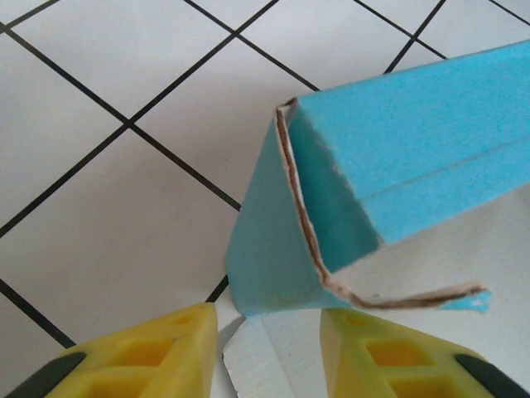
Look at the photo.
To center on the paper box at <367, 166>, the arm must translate right.
